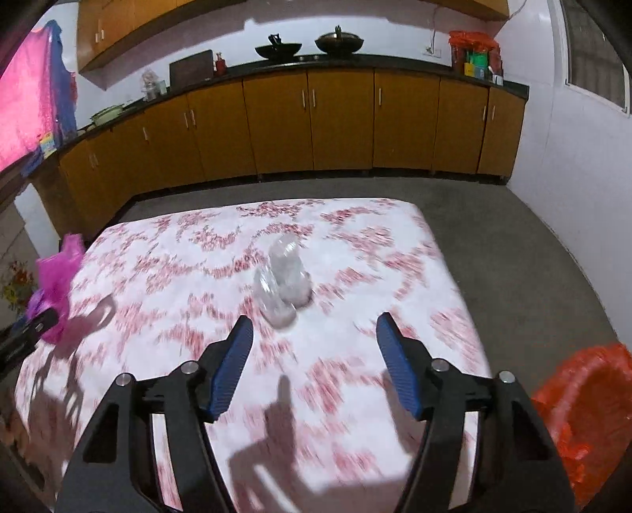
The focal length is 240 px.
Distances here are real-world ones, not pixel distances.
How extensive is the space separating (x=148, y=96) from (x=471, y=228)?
2482 millimetres

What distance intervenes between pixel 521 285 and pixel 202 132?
191.0 centimetres

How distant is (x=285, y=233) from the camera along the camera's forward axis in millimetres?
267

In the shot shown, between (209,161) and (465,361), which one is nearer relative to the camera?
(465,361)

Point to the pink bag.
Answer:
(57,284)

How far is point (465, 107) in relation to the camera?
1102mm

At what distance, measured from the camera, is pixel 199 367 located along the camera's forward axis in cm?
7.1

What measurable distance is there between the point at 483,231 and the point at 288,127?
122.9cm

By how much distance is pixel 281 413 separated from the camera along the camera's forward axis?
5.12 inches

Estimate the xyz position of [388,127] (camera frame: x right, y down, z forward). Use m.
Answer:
(0.436, -0.775, 1.263)

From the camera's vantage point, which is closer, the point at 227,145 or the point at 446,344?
the point at 446,344

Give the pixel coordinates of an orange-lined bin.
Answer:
[584, 410]

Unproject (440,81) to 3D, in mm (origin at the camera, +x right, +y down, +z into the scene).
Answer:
(738, -1040, 1017)

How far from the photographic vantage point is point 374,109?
3.925 ft

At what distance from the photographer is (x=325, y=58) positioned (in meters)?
1.165

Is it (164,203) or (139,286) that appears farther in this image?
(164,203)

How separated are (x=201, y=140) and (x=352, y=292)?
1554mm

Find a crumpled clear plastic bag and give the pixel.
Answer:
(283, 280)

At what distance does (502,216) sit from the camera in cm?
113.1

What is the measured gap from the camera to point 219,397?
0.220ft
